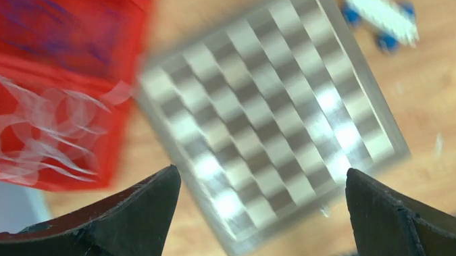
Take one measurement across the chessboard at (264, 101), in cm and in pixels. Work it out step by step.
True size ≈ 27.5 cm
Endpoints: (221, 25), (324, 205)
Apparent size = √((324 - 221)² + (205 - 25)²) = 207 px
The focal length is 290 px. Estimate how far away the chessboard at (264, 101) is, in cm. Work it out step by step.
Depth = focal length × true size / apparent size = 290 × 27.5 / 207 = 38.5 cm
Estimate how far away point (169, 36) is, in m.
0.391
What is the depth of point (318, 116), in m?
0.391
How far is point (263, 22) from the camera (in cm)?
37.7
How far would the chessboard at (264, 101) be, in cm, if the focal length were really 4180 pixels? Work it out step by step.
Depth = focal length × true size / apparent size = 4180 × 27.5 / 207 = 555.3 cm
